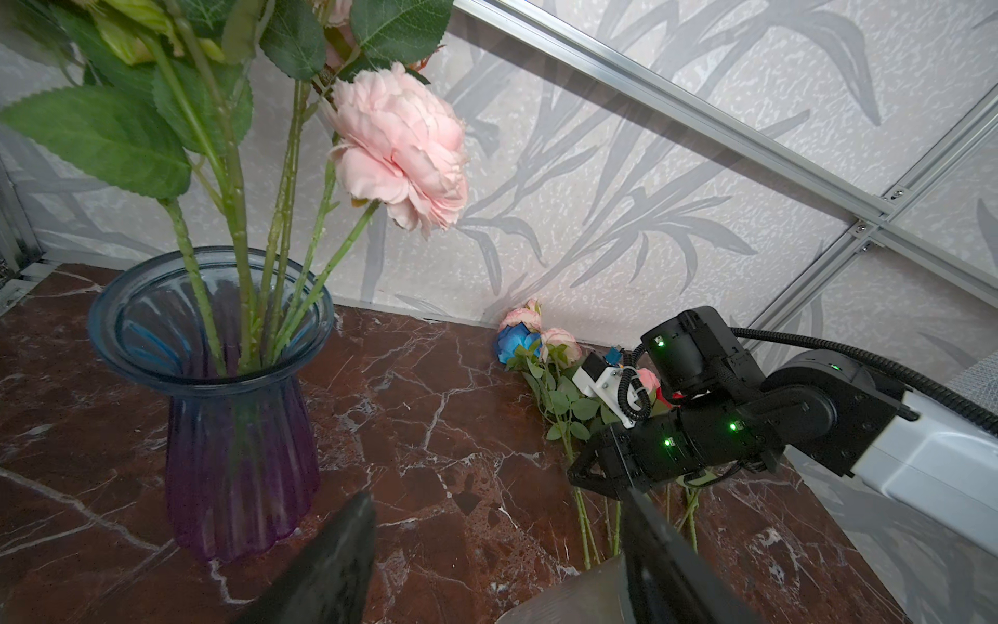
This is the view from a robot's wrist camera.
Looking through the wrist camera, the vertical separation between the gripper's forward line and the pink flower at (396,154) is 7.6 centimeters up.
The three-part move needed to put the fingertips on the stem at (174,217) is 16.9 centimeters left, 4.6 centimeters up and 12.7 centimeters forward.
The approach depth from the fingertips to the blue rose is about 39.0 centimeters.
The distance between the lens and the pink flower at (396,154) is 15.5 centimeters.
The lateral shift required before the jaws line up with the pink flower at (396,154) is 4.2 centimeters left.
